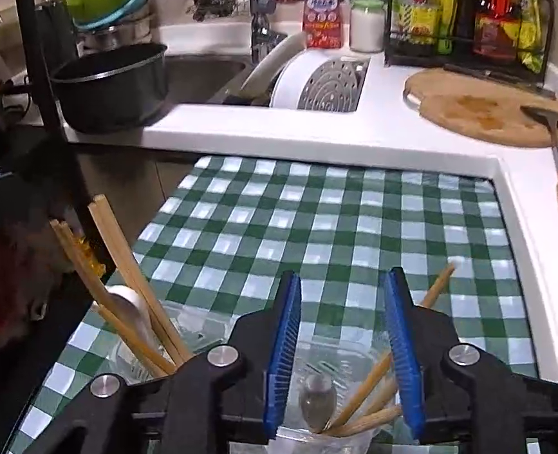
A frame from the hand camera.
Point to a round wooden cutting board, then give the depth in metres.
(490, 109), 0.598 metres
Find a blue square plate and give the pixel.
I can't see the blue square plate here.
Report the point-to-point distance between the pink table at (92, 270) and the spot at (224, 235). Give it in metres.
I'd need a view that shows the pink table, and this one doesn't.
